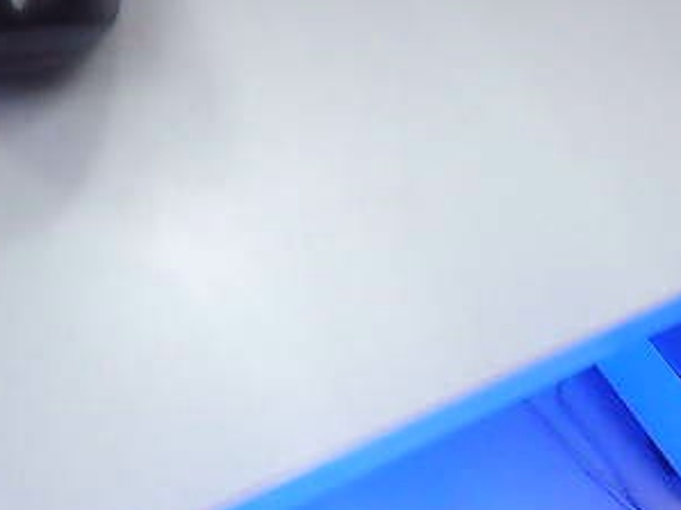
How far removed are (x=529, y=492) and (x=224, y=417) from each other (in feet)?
2.969

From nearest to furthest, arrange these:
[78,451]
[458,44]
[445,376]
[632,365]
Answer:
[78,451]
[445,376]
[458,44]
[632,365]

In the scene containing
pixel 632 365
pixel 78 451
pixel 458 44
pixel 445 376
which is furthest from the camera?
pixel 632 365

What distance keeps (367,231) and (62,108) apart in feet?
0.305

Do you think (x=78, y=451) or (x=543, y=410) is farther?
(x=543, y=410)

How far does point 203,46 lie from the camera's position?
0.322 meters

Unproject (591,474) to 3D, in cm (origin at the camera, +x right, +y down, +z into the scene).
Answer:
(27.8, 24.4, 113.0)

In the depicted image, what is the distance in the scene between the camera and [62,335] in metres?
0.257

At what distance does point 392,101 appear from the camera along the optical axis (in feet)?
1.066

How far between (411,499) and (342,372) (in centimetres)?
83.3

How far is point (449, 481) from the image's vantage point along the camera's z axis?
108.9cm

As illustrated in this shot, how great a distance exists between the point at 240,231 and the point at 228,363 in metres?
0.041

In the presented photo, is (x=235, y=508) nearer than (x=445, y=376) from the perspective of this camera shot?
Yes

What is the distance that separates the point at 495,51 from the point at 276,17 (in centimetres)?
7.3

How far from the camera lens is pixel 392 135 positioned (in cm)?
31.7

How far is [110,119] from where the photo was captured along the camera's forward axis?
0.979ft

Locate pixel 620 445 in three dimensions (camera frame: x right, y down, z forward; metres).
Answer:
(0.319, 0.217, 1.161)

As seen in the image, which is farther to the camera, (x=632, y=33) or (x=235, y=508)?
(x=632, y=33)

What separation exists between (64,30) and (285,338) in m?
0.096

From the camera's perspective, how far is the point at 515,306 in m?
0.290

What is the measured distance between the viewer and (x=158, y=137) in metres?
0.298

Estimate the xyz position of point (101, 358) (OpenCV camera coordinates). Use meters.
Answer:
(-0.059, 0.026, 0.256)

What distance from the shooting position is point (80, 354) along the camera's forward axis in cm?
25.5
